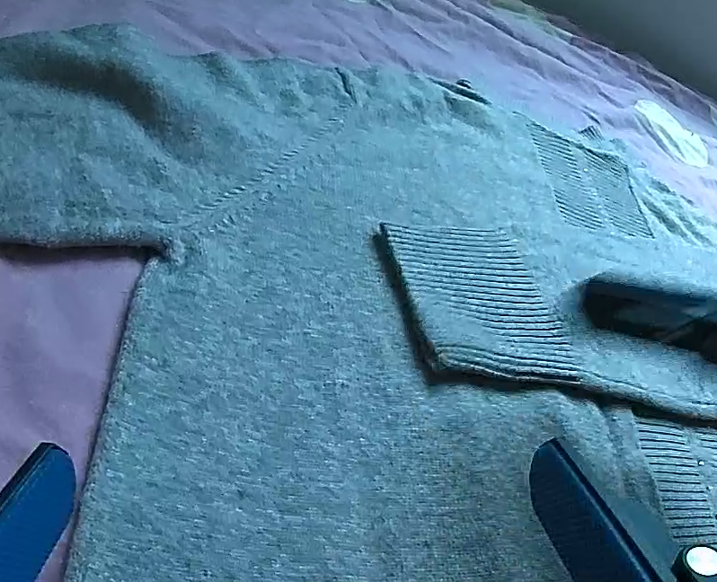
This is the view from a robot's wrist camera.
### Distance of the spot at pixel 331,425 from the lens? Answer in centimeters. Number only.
16.3

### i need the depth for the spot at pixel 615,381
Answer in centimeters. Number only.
22.0

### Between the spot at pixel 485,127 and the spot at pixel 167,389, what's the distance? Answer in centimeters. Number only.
26.2

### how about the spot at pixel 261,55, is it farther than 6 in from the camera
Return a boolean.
True

